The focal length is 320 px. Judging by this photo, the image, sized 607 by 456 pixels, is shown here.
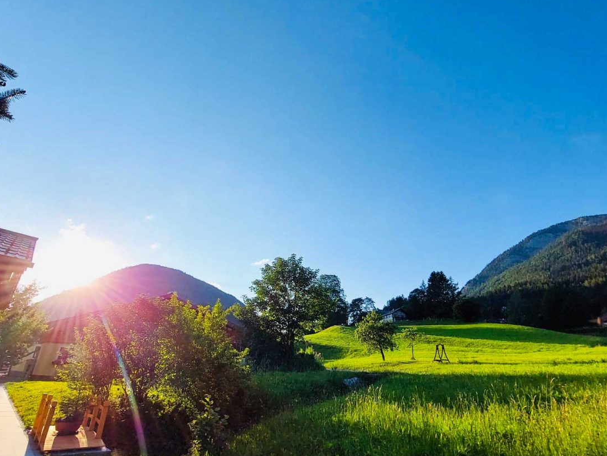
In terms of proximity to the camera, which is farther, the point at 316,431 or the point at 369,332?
the point at 369,332

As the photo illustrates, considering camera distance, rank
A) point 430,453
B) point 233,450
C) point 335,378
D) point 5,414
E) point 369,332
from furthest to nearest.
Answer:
point 369,332, point 335,378, point 5,414, point 233,450, point 430,453

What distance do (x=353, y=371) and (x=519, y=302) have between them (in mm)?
79632

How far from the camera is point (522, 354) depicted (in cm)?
2983

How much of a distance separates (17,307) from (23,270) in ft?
78.7

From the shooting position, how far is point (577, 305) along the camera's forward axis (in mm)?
73831

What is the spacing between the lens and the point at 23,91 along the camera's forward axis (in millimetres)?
3679

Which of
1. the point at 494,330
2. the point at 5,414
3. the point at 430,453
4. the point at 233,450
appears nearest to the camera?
the point at 430,453

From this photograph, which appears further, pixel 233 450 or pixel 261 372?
pixel 261 372

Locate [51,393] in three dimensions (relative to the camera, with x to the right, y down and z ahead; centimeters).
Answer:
(-1053, 688, 1298)

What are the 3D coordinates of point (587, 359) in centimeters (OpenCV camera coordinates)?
(1626, 761, 1923)

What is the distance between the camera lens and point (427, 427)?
666 cm

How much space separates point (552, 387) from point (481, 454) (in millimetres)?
5760

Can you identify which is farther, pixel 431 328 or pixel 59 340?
pixel 431 328

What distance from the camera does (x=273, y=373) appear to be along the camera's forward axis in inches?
797

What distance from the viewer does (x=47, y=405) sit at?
7.12m

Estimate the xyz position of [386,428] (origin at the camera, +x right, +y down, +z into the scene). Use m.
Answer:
(1.78, 4.36, 7.06)

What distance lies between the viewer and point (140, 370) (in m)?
9.59

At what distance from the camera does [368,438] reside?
22.2 ft

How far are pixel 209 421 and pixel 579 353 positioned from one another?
1130 inches

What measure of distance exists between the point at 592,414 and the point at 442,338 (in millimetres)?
41914

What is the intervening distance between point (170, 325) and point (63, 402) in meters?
4.55

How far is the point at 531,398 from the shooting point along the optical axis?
7.85 m
